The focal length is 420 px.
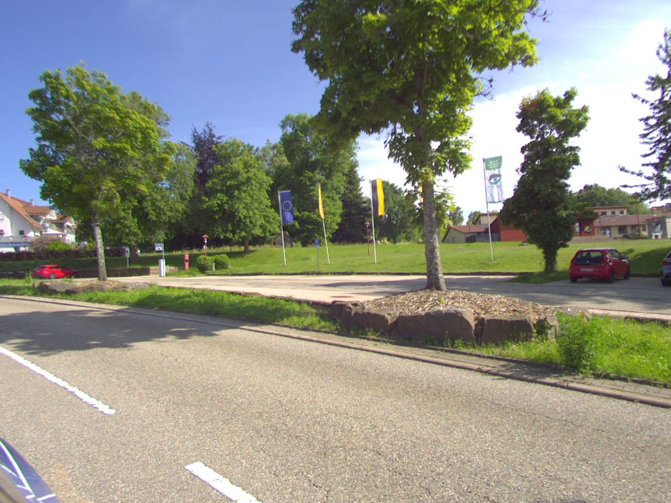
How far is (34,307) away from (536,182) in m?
20.9

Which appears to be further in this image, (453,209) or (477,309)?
(453,209)

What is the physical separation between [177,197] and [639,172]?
4223 centimetres

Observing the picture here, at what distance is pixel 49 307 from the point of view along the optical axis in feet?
46.1

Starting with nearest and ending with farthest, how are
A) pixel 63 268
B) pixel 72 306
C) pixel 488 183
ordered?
pixel 72 306, pixel 488 183, pixel 63 268

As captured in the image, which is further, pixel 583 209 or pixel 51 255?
pixel 51 255

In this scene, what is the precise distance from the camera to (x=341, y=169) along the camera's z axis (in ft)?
227

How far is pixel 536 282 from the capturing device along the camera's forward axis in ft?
62.8

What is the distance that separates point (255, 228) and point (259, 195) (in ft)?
20.9

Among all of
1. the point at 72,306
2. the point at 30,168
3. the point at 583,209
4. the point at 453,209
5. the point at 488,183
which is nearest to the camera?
the point at 453,209

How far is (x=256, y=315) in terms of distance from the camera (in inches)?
380

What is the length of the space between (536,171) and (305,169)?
54088 mm

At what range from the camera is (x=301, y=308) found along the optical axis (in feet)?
34.1

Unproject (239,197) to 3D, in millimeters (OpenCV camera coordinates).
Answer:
(-11084, -6054, 49335)

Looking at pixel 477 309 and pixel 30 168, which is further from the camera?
pixel 30 168

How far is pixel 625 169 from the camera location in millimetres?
21724

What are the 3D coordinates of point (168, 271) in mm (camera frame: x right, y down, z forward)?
(-18248, 2116, 47004)

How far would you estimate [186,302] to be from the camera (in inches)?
475

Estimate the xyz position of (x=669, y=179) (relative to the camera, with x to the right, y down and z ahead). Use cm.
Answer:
(1788, -371, 2210)

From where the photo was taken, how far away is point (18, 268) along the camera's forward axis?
2032 inches

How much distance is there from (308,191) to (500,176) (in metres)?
41.7

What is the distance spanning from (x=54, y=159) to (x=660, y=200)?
29.3 metres

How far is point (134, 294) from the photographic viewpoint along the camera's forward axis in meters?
15.5
